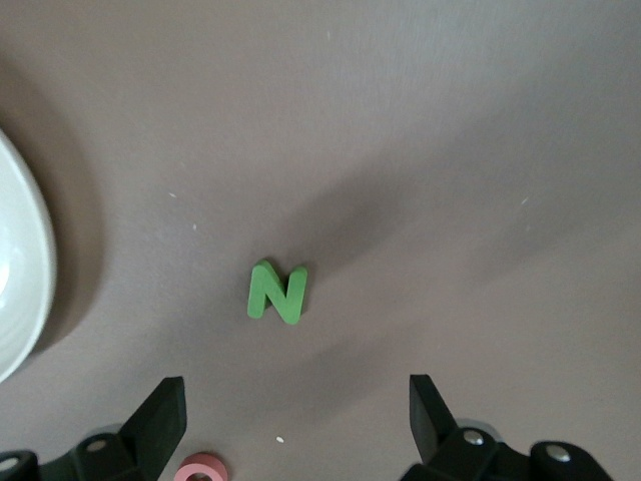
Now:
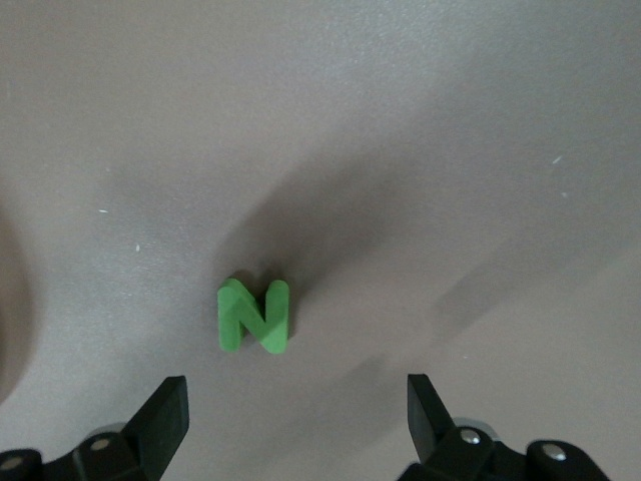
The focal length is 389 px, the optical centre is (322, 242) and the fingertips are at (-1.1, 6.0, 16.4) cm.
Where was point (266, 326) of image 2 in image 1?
[286, 302]
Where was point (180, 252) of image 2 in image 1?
[227, 234]
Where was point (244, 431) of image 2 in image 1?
[254, 387]
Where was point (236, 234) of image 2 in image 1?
[272, 226]
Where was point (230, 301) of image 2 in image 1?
[261, 278]
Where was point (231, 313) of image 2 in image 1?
[260, 287]
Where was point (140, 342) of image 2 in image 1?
[183, 302]
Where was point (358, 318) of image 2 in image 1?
[359, 301]
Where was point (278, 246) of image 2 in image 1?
[304, 238]
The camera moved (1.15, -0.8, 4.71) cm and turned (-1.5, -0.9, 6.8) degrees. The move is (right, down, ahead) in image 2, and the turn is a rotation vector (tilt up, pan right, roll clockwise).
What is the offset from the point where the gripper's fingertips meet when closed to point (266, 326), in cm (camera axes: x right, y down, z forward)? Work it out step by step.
In image 1: (286, 302)
Lens distortion: small
Without the rotation = (286, 302) rotated by (1.5, 0.9, -6.8) degrees = (299, 295)
Shift in x = 299 − 266 = 33 px
Pixels from centre = 299 − 322 = -23 px
Depth = (focal length × move right − pixels from centre × move ahead) ÷ shift = (389 × 1.15 − (-23) × 4.71) ÷ 33 = (447.35 − (-108.33)) ÷ 33 = 555.68 ÷ 33 = 16.8 cm
Right of the camera = (x − centre x) × depth ÷ focal length = (266 − 322) × 16.8 ÷ 389 = -2.4 cm
Down from the camera = (y − centre y) × depth ÷ focal length = (326 − 242) × 16.8 ÷ 389 = 3.6 cm
Offset = (right, down, depth) − fingertips = (-2.4, 3.6, 16.8) − (-1.1, 6.0, 16.4) = (-1.3, -2.4, 0.4) cm
Between the fingers? no
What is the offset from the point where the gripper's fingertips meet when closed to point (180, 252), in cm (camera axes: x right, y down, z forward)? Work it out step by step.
In image 1: (227, 234)
Lens distortion: small
Without the rotation = (227, 234) rotated by (1.5, 0.9, -6.8) degrees = (233, 235)
Shift in x = 233 − 180 = 53 px
Pixels from centre = 233 − 322 = -89 px
Depth = (focal length × move right − pixels from centre × move ahead) ÷ shift = (389 × 1.15 − (-89) × 4.71) ÷ 53 = (447.35 − (-419.19)) ÷ 53 = 866.54 ÷ 53 = 16.3 cm
Right of the camera = (x − centre x) × depth ÷ focal length = (180 − 322) × 16.3 ÷ 389 = -6.0 cm
Down from the camera = (y − centre y) × depth ÷ focal length = (252 − 242) × 16.3 ÷ 389 = 0.4 cm
Offset = (right, down, depth) − fingertips = (-6.0, 0.4, 16.3) − (-1.1, 6.0, 16.4) = (-4.9, -5.6, -0.1) cm
Between the fingers? no
